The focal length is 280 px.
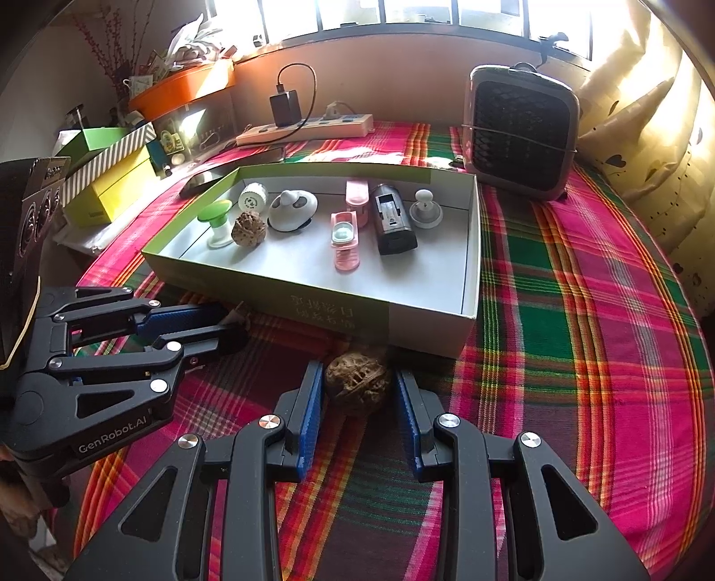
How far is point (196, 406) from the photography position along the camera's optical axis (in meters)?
0.128

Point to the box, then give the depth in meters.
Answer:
[429, 326], 0.119 meters

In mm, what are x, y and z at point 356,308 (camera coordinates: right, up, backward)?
(0, -4, -125)

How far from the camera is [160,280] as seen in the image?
7.77 inches

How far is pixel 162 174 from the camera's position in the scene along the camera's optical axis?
1.481ft

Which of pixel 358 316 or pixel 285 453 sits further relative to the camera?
pixel 358 316

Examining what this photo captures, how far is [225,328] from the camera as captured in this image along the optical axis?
0.136 metres

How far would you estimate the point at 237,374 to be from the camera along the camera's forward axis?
14.1 centimetres

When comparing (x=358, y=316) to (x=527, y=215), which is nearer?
(x=358, y=316)

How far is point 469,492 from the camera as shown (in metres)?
0.050

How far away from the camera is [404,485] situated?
98 millimetres

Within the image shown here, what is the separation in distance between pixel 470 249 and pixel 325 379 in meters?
0.124

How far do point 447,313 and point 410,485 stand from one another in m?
0.076

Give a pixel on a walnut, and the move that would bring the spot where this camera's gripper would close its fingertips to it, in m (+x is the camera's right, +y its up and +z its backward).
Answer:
(356, 385), offset (-0.001, 0.003, 0.024)

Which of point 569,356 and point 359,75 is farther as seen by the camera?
point 359,75

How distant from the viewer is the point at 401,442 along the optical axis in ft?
0.364

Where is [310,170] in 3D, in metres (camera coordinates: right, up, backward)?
(-0.043, 0.121, -0.237)

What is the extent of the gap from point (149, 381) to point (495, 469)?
12.7 cm

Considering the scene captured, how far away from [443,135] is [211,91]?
49.3 centimetres
